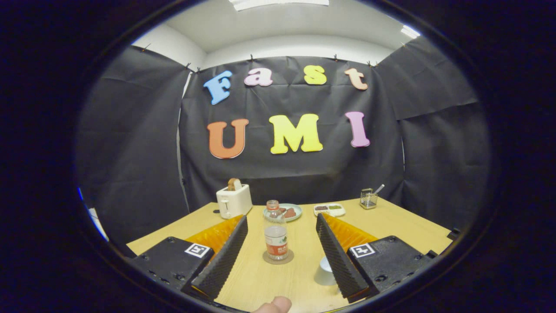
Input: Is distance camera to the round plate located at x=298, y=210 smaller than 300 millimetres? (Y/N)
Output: N.
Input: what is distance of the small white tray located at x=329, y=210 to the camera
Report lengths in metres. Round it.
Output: 0.66 metres.
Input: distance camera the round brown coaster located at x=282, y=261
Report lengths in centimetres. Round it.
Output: 31 centimetres.
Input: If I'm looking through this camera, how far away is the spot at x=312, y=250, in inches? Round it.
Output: 14 inches.
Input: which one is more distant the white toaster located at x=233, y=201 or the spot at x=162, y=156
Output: The spot at x=162, y=156.
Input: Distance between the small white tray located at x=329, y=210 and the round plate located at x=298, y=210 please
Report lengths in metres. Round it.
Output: 0.16 metres.
